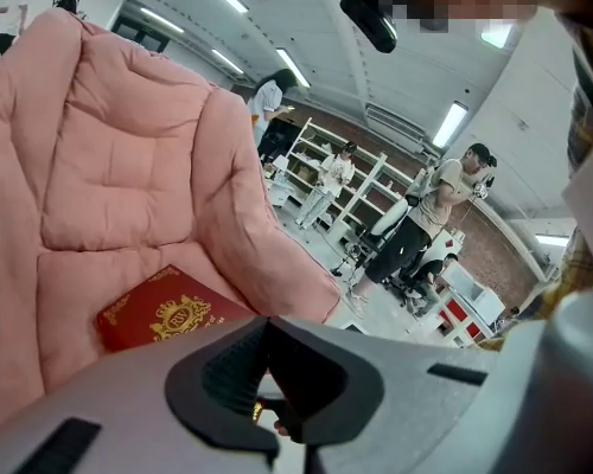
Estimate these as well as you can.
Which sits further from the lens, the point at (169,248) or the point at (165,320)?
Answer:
point at (169,248)
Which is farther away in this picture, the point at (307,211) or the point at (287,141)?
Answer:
point at (287,141)
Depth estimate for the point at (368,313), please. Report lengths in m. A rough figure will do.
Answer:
2.2
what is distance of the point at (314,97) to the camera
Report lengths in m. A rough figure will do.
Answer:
4.2
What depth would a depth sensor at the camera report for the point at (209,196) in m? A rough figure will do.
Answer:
0.4
